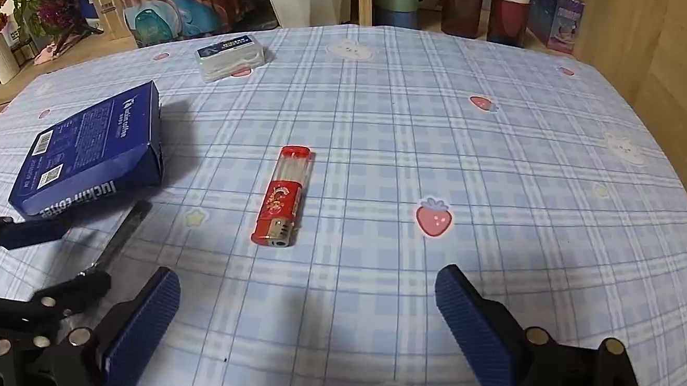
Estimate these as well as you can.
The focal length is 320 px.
### Looking at this photo, what's the depth of the box at pixel (95, 150) (cm)?
around 21.8 centimetres

### How far away does the lighter at pixel (285, 197) sit from the point where this was shot (cm)?
around 20.8 centimetres

### Can I get the width of the lighter at pixel (285, 197) (cm)?
around 2.3 centimetres

